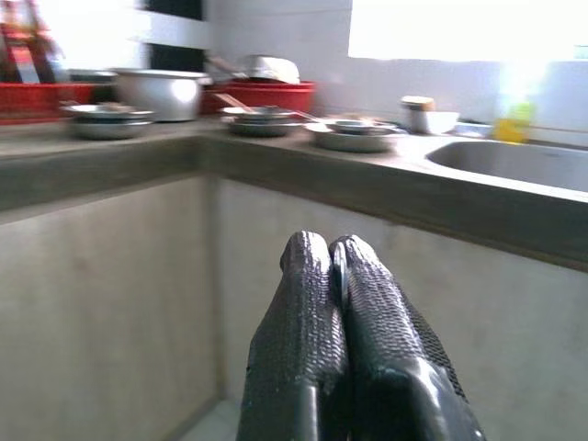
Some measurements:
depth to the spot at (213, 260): 0.91 metres.
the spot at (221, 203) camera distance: 0.86 metres.
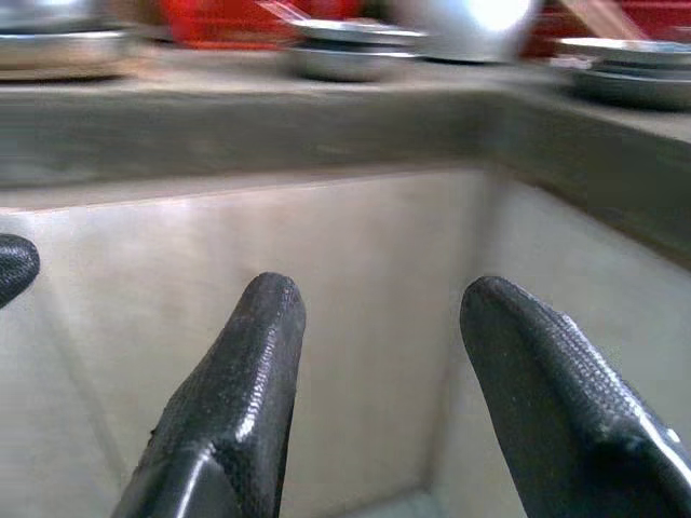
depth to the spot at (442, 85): 0.48 metres.
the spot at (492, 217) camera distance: 0.56 metres.
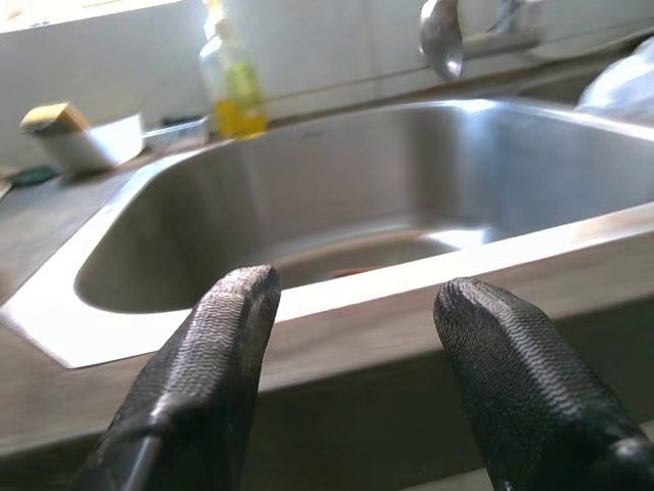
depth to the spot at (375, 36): 0.61 metres.
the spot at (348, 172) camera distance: 0.63 metres.
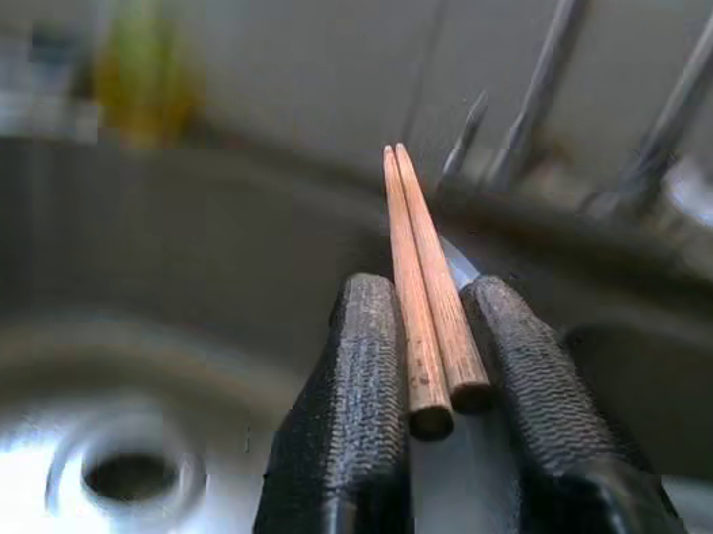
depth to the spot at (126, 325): 0.51 metres.
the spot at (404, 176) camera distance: 0.21 metres.
